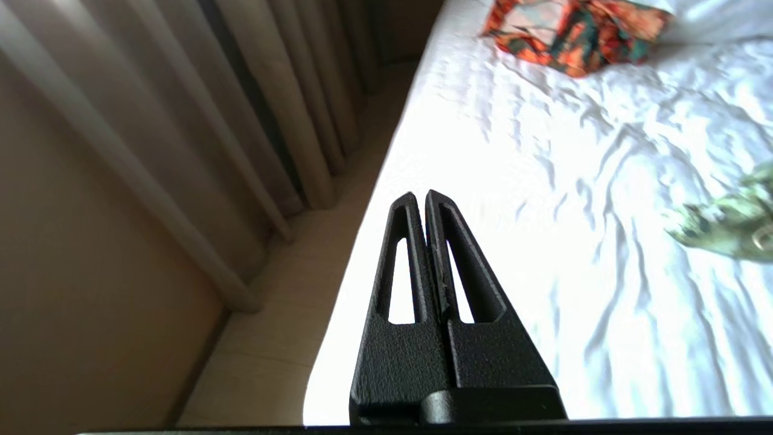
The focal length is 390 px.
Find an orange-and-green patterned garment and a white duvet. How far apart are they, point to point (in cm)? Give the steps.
Orange-and-green patterned garment: pixel (572, 35), depth ≈ 94.0 cm
White duvet: pixel (562, 156), depth ≈ 78.4 cm
Offset across the image ≈ 33.7 cm
Depth offset = 94.0 - 78.4 = 15.6 cm
Total distance = √(offset across the image² + depth offset²) = √(33.7² + 15.6²) = 37.1 cm
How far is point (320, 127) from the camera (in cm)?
148.8
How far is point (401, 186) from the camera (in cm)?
81.1
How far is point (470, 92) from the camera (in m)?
0.982
